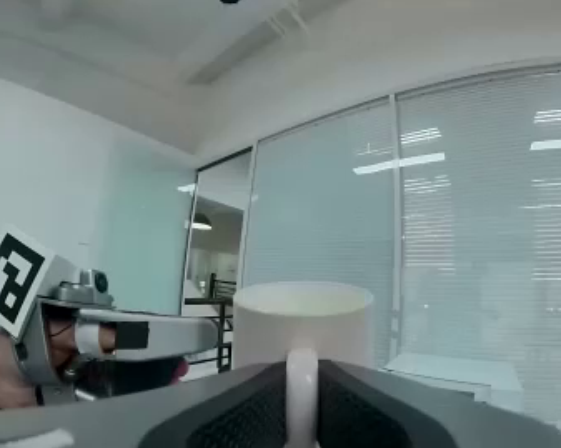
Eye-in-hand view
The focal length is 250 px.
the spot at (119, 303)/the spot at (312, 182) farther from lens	the spot at (119, 303)
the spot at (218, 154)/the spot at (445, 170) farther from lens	the spot at (218, 154)
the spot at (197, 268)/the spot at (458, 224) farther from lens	the spot at (197, 268)
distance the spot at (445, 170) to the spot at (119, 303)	2.96 m
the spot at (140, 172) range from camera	2.59 m
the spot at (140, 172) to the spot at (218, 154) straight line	0.88 m
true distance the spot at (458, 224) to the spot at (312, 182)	0.98 m
